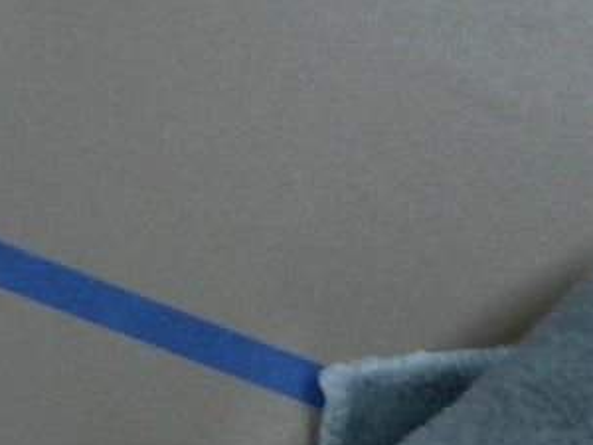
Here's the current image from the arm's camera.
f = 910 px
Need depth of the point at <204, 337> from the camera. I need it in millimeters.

It's about 214 millimeters away.

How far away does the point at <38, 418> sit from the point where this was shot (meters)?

Close to 0.215 meters.

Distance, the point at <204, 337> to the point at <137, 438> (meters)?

approx 0.028 meters

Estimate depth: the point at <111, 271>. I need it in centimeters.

Maybe 21.3 centimeters.

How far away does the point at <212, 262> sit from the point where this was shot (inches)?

Looks like 8.4 inches.

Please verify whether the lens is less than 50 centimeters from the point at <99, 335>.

Yep

